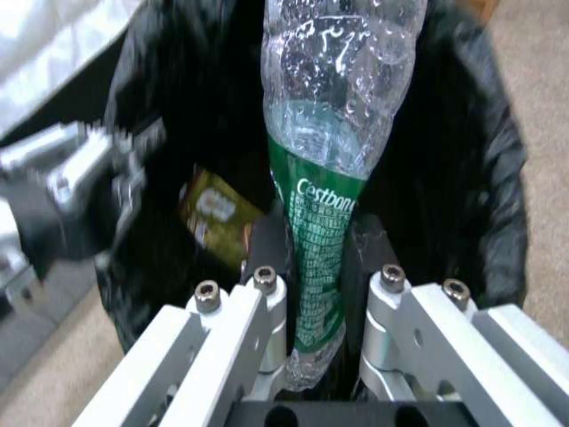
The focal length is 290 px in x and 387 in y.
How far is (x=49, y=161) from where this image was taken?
0.578 feet

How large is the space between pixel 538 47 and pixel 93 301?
1134 millimetres

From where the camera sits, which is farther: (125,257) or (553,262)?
(553,262)

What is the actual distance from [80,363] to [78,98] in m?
0.376

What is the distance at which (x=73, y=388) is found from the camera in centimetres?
53.4

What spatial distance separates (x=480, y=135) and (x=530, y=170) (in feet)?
1.785

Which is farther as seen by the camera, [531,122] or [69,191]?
[531,122]

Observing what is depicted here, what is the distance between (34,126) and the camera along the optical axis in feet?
1.342

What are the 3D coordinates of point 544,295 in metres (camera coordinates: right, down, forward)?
(0.414, 0.098, 0.458)

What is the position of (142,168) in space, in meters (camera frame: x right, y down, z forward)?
(-0.098, -0.024, 0.195)

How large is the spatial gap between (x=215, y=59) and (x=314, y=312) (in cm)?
18.4

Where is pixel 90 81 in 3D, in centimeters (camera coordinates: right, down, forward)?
(-31.3, -16.0, 45.5)

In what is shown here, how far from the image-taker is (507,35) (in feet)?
2.469

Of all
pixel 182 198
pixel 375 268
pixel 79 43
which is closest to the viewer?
pixel 375 268

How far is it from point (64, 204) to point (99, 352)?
0.526m

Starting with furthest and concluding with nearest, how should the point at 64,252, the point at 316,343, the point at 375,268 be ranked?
the point at 64,252 → the point at 316,343 → the point at 375,268

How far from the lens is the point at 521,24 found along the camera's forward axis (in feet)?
2.499

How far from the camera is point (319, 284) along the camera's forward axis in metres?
0.110

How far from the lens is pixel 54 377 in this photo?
554 millimetres

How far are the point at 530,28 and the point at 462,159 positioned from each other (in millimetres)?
846

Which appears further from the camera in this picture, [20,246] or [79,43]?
[79,43]

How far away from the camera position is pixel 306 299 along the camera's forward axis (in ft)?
0.368

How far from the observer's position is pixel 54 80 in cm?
41.0
